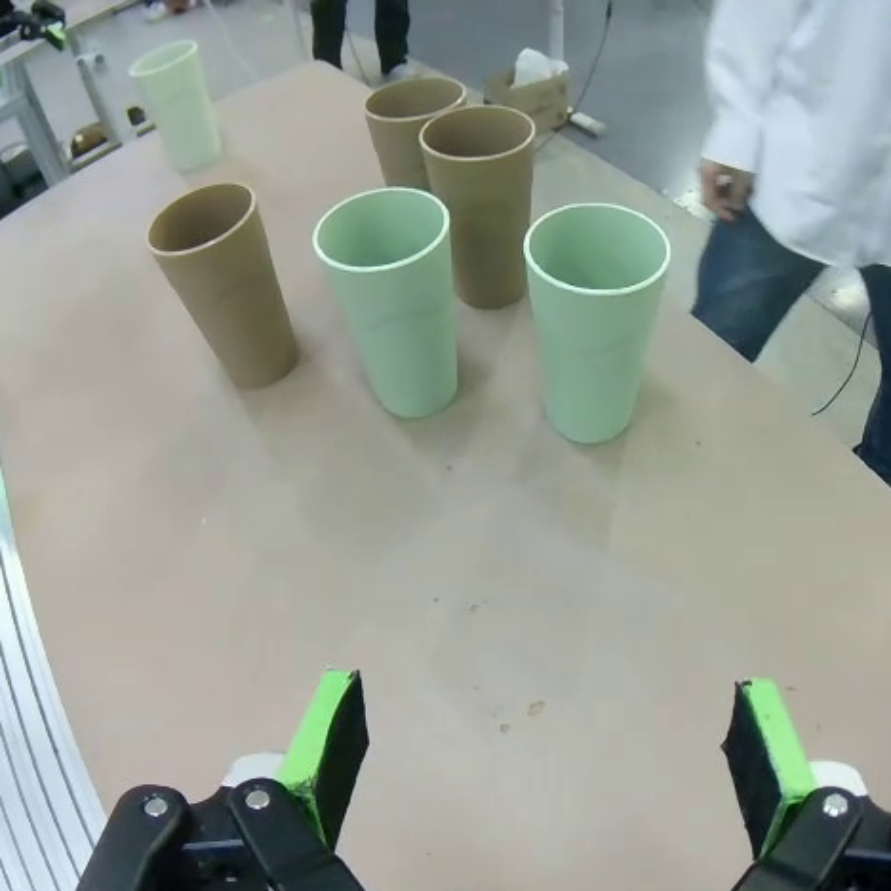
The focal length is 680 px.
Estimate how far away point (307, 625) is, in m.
0.443
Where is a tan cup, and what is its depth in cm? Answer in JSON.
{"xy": [225, 267], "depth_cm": 43.8}
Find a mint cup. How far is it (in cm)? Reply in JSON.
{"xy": [598, 257], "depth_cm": 43.9}
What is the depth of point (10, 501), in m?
0.512
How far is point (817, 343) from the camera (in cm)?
169.3
